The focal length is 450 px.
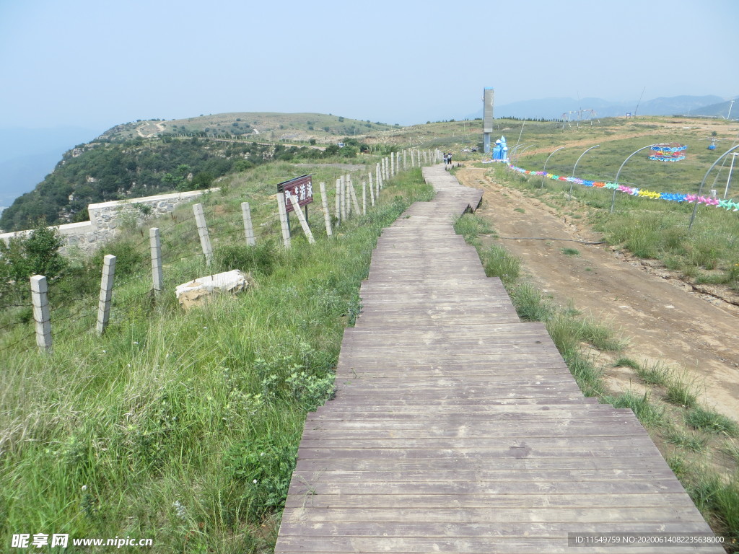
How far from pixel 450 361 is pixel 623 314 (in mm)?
4065

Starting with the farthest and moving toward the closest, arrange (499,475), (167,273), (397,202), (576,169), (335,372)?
(576,169) > (397,202) > (167,273) > (335,372) > (499,475)

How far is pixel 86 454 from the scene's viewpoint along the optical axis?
3197 mm

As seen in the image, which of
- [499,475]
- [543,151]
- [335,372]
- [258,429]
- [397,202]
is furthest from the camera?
[543,151]

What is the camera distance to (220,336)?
4926 millimetres

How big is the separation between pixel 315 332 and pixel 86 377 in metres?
2.25

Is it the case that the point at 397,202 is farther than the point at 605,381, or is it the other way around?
the point at 397,202

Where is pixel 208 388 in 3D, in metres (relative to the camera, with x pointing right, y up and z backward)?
(-1.41, -0.98, -3.98)

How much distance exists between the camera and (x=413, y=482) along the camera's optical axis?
2779 mm

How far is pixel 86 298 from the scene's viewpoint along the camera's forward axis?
8820 mm

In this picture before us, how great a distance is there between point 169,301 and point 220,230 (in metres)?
9.14

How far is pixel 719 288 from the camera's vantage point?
7.77 m

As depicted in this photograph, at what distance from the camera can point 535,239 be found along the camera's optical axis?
11.8 m

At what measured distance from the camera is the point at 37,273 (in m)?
11.9

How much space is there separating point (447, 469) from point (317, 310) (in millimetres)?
3207

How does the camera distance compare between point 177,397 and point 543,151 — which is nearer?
point 177,397

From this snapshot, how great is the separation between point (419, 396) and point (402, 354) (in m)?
0.75

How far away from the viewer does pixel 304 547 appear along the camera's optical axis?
239 cm

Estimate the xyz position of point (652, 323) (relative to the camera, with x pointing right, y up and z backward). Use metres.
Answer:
(4.06, -0.67, -6.53)

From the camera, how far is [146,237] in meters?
16.5

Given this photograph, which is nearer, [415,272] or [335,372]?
[335,372]

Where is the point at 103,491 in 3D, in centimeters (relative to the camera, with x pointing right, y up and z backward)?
(-174, -141, -298)

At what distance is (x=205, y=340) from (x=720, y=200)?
12696 mm
